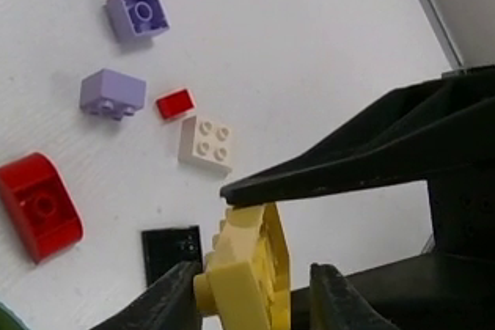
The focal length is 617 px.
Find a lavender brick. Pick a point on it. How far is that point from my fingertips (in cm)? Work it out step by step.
Where the fingertips would meet: pixel (252, 275), depth ≈ 14.9 cm
Lavender brick: pixel (112, 93), depth ≈ 39.5 cm
Forward = object depth - fingertip depth = 39.5 - 14.9 = 24.6 cm
Right of the fingertips ≈ -10.0 cm
Down from the fingertips ≈ -9.0 cm
Distance = √(forward² + right² + down²) = √(24.6² + (-10.0)² + (-9.0)²) = 28.0 cm
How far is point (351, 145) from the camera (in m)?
0.19
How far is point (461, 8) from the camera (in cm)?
77.5
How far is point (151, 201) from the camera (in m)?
0.44
